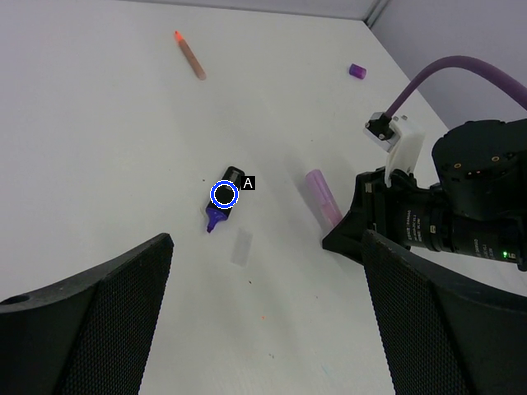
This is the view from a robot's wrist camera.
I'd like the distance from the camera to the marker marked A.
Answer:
38.4cm.
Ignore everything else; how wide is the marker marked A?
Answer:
2.6cm.
